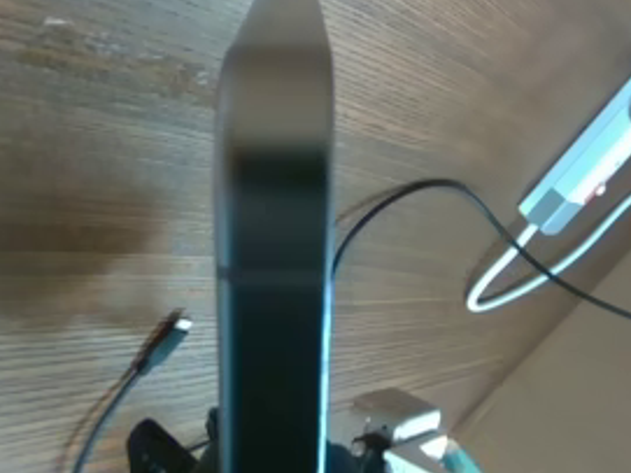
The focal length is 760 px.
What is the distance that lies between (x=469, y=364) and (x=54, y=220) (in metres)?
0.624

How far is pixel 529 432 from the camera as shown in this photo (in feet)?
3.297

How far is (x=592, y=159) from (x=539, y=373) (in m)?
0.517

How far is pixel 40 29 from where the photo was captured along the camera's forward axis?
215 millimetres

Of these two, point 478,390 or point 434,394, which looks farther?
point 478,390

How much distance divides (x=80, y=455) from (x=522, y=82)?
0.323 meters

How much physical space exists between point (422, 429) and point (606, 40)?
11.43 inches

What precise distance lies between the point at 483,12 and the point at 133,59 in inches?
7.25

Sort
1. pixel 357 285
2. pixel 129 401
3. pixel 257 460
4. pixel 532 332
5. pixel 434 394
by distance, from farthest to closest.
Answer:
pixel 532 332, pixel 434 394, pixel 357 285, pixel 129 401, pixel 257 460

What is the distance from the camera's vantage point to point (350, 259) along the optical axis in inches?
17.81

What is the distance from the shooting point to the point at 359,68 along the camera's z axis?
0.325 metres

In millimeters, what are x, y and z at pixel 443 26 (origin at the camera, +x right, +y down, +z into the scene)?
(58, -96, 344)

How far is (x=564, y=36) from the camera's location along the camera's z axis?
42.4 cm

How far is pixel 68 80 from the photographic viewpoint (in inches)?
9.20

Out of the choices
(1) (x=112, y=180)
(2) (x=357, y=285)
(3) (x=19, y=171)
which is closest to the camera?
(3) (x=19, y=171)

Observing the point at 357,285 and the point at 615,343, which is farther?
the point at 615,343

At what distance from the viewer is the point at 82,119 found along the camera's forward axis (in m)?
0.248

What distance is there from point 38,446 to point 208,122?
200mm

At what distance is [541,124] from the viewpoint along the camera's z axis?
49.0 centimetres

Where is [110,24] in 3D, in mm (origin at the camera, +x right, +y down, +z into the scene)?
(-64, -66, 230)

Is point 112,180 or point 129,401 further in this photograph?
point 129,401

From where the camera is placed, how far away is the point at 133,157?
0.903 ft

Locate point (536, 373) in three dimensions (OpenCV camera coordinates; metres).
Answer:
(0.285, 0.177, 0.998)
